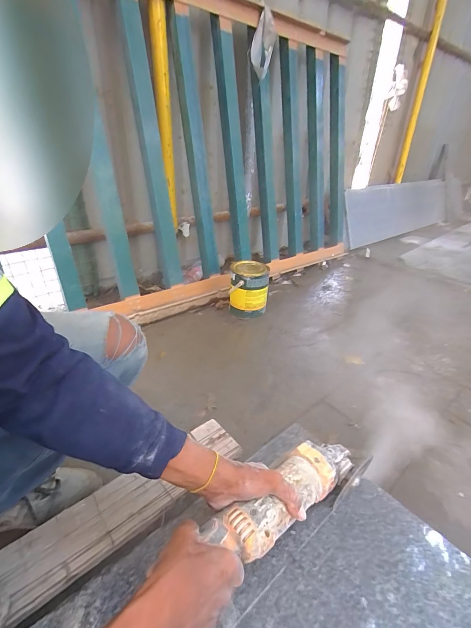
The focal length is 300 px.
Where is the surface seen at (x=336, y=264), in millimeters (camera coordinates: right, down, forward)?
(634, -314, 1901)

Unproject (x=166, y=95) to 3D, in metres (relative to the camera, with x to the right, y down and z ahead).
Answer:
(-0.264, -0.832, 1.150)

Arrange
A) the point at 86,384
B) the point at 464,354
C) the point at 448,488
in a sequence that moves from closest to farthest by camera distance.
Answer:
the point at 86,384 → the point at 448,488 → the point at 464,354

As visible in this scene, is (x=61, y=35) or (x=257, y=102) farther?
(x=257, y=102)

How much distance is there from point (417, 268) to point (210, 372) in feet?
5.168

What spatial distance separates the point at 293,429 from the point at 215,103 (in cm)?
136.7

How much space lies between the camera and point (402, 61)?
6.854 ft

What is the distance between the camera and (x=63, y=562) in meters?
0.418

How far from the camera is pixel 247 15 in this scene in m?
1.078

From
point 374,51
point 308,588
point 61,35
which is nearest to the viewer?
point 308,588

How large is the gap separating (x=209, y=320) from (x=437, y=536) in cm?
99.7

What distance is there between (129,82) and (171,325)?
0.879m

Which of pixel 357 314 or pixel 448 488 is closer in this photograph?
pixel 448 488

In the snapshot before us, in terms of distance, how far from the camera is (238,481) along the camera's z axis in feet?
1.253

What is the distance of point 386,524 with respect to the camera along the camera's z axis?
454mm

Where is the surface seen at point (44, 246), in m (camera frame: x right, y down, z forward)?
(-0.642, -0.225, 1.016)

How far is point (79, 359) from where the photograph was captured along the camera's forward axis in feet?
1.052

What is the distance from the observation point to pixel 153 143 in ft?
3.737

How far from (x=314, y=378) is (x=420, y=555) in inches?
22.67

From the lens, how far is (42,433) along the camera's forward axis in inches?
11.70

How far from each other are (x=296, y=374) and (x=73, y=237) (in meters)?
1.065

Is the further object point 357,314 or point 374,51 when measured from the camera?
point 374,51

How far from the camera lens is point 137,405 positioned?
0.344 meters
